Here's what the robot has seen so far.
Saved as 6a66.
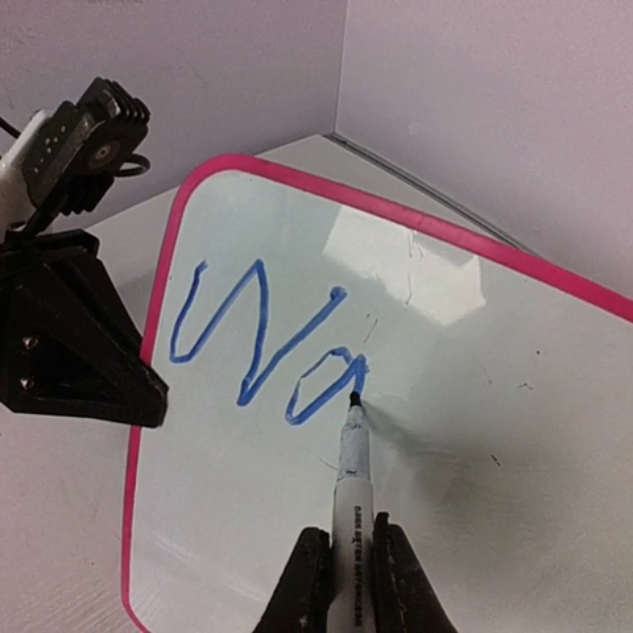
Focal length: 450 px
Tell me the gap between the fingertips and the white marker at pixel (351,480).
~1.8 cm
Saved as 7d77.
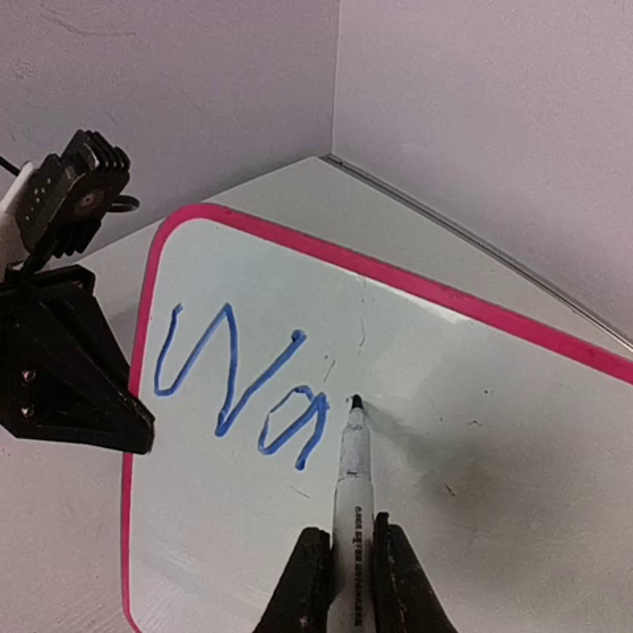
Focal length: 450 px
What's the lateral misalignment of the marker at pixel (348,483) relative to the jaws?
left by 0.2 cm
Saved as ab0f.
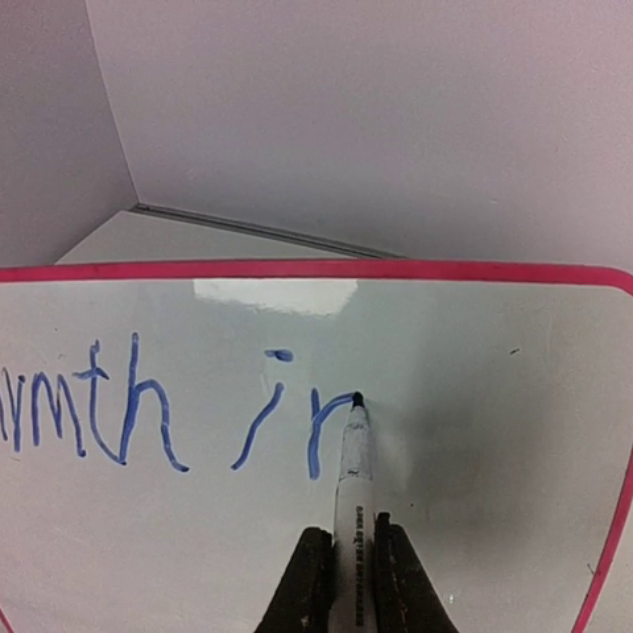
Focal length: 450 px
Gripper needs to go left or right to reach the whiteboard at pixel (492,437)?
right
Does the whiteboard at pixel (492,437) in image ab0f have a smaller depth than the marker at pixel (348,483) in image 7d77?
no
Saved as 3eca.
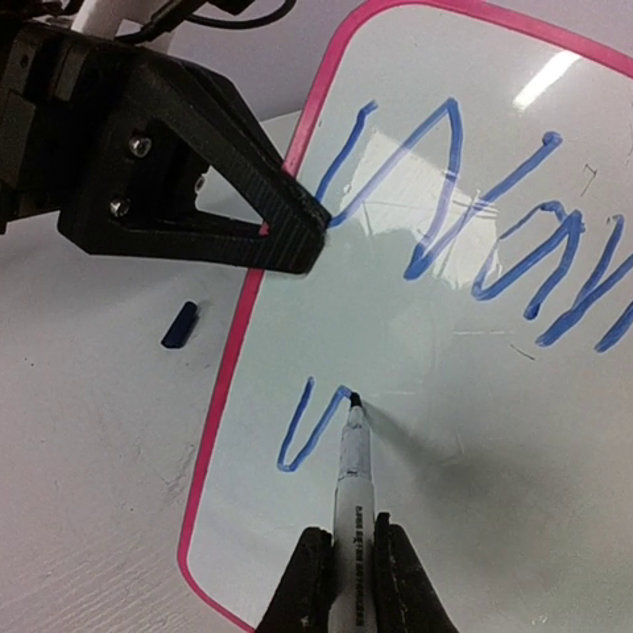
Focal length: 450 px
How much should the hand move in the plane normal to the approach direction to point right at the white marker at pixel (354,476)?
left by 0.1 cm and up by 0.4 cm
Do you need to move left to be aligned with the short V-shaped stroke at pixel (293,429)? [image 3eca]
yes
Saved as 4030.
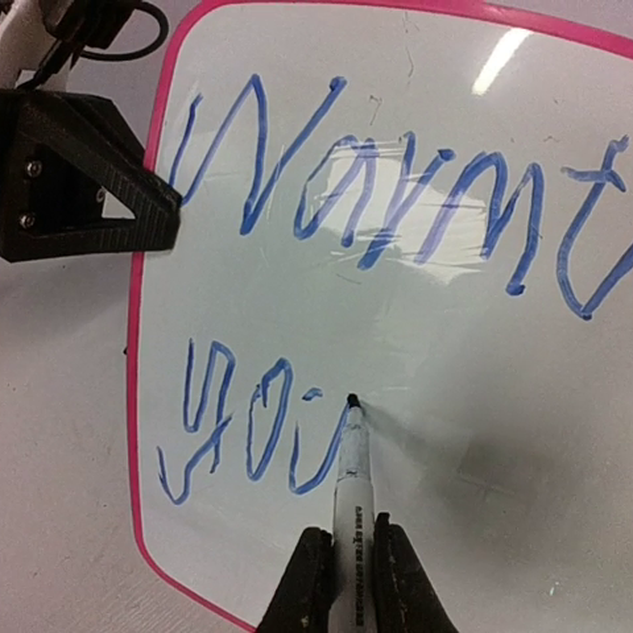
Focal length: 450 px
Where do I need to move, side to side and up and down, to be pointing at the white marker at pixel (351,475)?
left by 0.2 cm and up by 0.3 cm
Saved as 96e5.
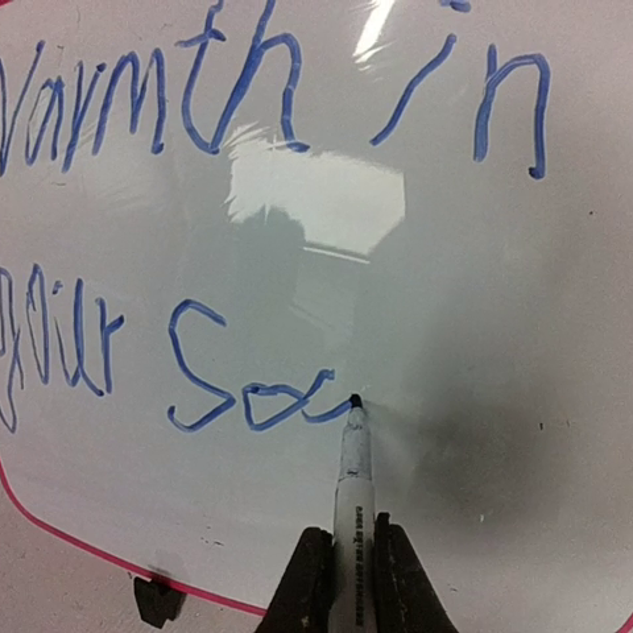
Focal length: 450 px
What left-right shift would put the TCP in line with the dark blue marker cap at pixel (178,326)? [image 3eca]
left by 13.5 cm
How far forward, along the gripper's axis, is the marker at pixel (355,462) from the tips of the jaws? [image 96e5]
~2.4 cm
